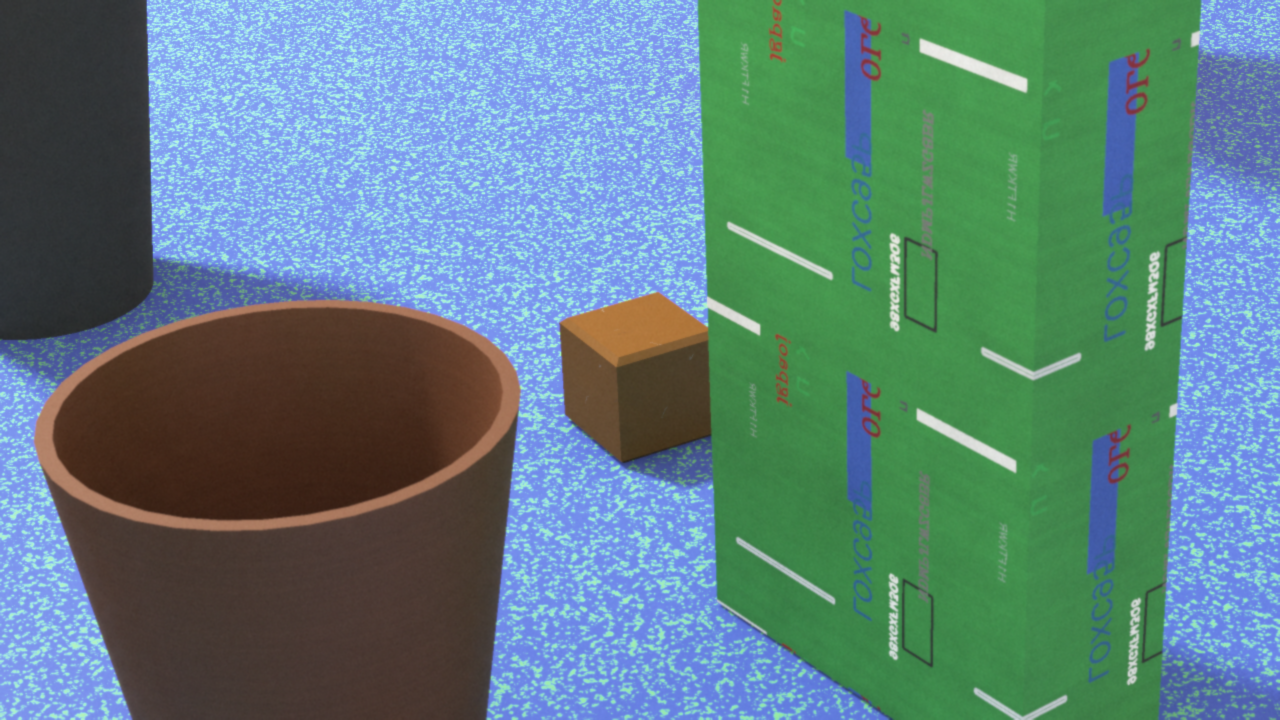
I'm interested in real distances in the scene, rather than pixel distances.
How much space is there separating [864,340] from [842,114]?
40mm

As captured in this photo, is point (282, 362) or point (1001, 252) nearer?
point (1001, 252)

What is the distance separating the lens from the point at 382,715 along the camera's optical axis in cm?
42.6

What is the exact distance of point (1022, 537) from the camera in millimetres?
430

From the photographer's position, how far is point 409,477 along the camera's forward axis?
1.544 feet

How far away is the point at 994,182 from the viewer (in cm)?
40.9

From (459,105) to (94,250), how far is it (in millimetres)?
161

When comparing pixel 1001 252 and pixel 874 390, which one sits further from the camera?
pixel 874 390

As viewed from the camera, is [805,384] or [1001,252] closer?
[1001,252]

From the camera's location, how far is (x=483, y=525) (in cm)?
42.4

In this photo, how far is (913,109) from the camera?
0.419 meters

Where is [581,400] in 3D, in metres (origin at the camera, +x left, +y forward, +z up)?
(0.013, 0.576, -0.009)

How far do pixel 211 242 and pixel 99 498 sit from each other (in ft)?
0.918

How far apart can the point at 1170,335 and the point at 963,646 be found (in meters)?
0.066

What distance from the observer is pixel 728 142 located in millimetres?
464

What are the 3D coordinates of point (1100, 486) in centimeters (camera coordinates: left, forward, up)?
(-7.7, 43.6, -2.1)

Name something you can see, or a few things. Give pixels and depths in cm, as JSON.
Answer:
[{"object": "block", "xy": [637, 376], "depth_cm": 55.9}]

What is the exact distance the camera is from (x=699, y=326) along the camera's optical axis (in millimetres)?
568
